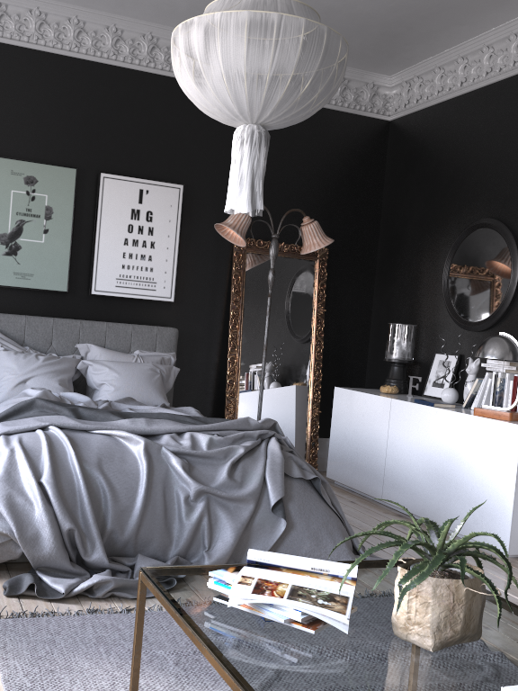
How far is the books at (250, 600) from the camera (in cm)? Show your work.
Edges: (208, 578), (312, 611)
Real size ≈ 30.9 cm
Apparent size = √((312 − 208)² + (611 − 578)²) = 109 px
Focal length ≈ 800 px
Depth = focal length × real size ÷ apparent size = 800 × 30.9 ÷ 109 = 226.8 cm
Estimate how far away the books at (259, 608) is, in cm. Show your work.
Edges: (215, 596), (311, 622)
Real size ≈ 28.1 cm
Apparent size = √((311 − 215)² + (622 − 596)²) = 99 px
Depth = focal length × real size ÷ apparent size = 800 × 28.1 ÷ 99 = 227.1 cm
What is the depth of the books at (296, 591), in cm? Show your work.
Edges: (238, 572), (352, 602)
Real size ≈ 32.6 cm
Apparent size = √((352 − 238)² + (602 − 572)²) = 118 px
Depth = focal length × real size ÷ apparent size = 800 × 32.6 ÷ 118 = 221.0 cm
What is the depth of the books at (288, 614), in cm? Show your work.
Edges: (212, 600), (347, 631)
Real size ≈ 38.7 cm
Apparent size = √((347 − 212)² + (631 − 600)²) = 139 px
Depth = focal length × real size ÷ apparent size = 800 × 38.7 ÷ 139 = 222.7 cm
